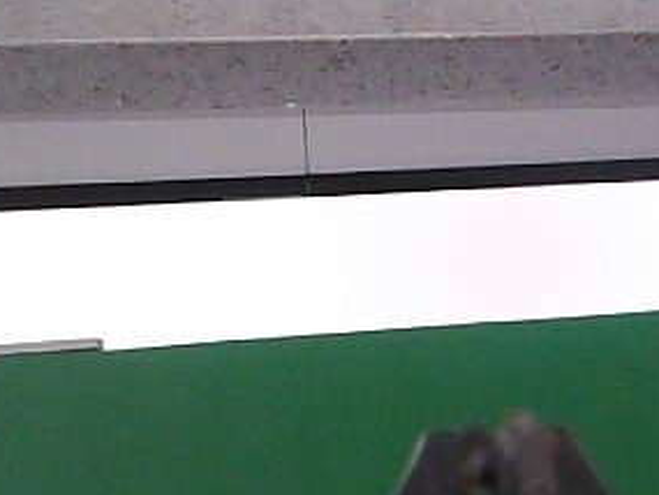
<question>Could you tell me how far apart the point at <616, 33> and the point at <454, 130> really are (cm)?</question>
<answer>About 10.2 cm apart.</answer>
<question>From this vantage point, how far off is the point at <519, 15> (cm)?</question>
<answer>I'd estimate 58.1 cm.</answer>
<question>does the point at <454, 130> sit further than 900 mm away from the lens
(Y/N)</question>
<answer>N</answer>
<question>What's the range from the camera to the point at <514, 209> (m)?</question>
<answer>The camera is 0.607 m from the point at <514, 209>.</answer>
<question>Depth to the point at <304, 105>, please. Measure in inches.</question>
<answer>Its depth is about 23.3 in.</answer>
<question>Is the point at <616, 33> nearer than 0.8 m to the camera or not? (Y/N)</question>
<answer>Y</answer>
